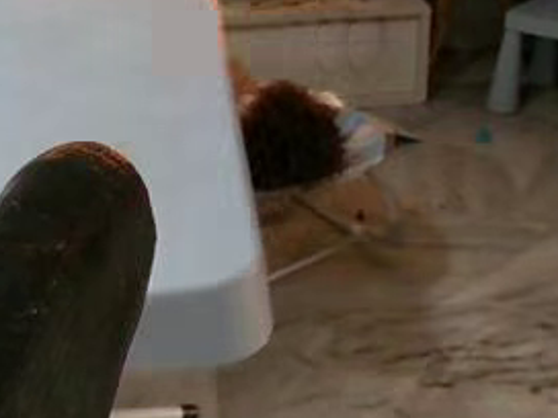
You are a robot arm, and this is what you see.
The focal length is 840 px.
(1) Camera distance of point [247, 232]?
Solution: The range from the camera to point [247, 232] is 40.2 cm.
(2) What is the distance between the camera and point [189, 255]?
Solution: The camera's distance to point [189, 255] comes out to 38.8 cm.
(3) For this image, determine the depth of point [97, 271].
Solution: The camera depth at point [97, 271] is 8.4 cm.
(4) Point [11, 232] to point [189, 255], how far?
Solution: The actual distance between point [11, 232] and point [189, 255] is close to 30.8 cm.
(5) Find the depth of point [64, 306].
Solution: The depth of point [64, 306] is 7.5 cm.
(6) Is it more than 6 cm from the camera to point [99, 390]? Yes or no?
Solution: Yes.
